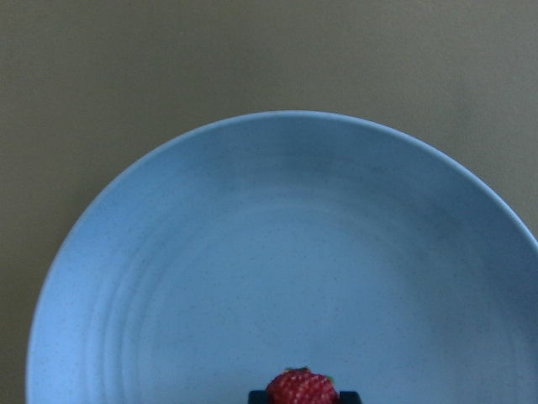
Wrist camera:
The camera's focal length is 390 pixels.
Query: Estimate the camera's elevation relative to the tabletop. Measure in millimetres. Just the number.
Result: 184
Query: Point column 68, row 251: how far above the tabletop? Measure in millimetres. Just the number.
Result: 26
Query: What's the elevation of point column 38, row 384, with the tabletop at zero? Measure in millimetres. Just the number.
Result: 27
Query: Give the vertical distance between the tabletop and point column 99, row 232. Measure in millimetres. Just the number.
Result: 22
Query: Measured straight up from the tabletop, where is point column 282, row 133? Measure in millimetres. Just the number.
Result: 17
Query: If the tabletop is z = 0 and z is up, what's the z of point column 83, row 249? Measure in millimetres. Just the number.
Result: 23
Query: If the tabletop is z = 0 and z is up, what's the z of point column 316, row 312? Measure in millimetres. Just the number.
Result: 0
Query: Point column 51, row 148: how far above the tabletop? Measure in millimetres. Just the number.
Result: 0
